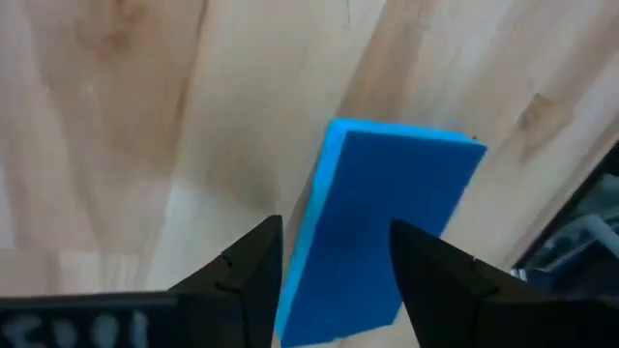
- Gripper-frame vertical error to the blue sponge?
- Should be 1.9 cm up.
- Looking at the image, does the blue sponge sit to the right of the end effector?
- yes
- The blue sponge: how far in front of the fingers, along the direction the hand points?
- Around 0.9 cm forward.
